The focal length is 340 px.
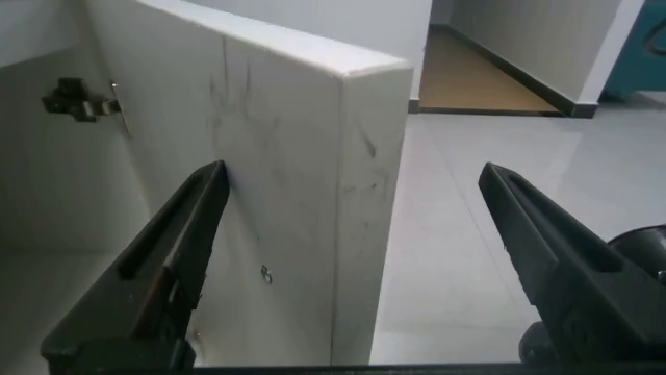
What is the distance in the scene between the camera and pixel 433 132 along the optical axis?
136.3 centimetres

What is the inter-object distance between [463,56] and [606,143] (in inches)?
45.01

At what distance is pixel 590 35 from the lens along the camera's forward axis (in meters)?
1.445

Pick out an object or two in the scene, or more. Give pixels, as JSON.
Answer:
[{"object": "white cabinet door", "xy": [311, 208]}]

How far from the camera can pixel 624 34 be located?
4.510 ft

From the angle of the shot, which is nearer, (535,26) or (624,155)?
(624,155)

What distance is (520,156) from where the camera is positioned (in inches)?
45.93

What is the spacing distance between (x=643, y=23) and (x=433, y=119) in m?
0.933

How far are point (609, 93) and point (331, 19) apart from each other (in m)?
1.443

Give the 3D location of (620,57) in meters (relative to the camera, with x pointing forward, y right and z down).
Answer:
(1.441, 1.245, -0.576)

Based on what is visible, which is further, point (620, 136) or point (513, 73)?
point (513, 73)

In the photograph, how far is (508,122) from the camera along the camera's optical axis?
142.0 centimetres

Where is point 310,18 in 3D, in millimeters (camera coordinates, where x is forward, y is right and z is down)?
(1304, -82, -670)

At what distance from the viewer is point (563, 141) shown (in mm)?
1297

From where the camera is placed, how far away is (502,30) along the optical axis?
2055 millimetres

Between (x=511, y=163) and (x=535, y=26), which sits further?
(x=535, y=26)

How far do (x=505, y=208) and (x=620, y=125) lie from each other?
6.049ft

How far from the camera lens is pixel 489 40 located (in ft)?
7.181
